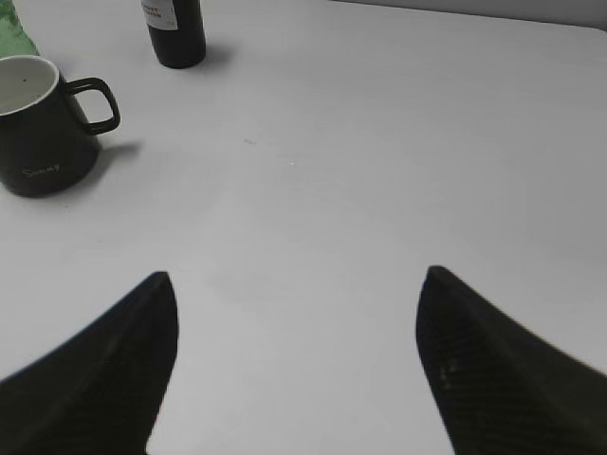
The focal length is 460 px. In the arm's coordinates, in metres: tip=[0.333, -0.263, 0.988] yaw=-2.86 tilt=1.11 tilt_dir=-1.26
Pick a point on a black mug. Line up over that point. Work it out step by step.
Black mug: at (43, 129)
Where the gripper would land: below the picture
Offset right in the picture: about -0.200 m
Offset up in the picture: about 0.225 m
Picture right, in the arm's axes = (cos(yaw), sin(yaw)) = (cos(-2.86), sin(-2.86)) = (-0.961, -0.278)
Picture up, in the arm's axes = (-sin(yaw), cos(yaw)) = (0.278, -0.961)
Move = offset right * picture right + offset up * picture up = -0.200 * (-0.961, -0.278) + 0.225 * (0.278, -0.961) = (0.255, -0.161) m
New position = tip + move = (0.333, -0.263) + (0.255, -0.161) = (0.588, -0.424) m
Distance to move = sqrt(0.255^2 + (-0.161)^2) = 0.302 m
Lined up already (within 0.02 m)? 0.302 >= 0.02, so no
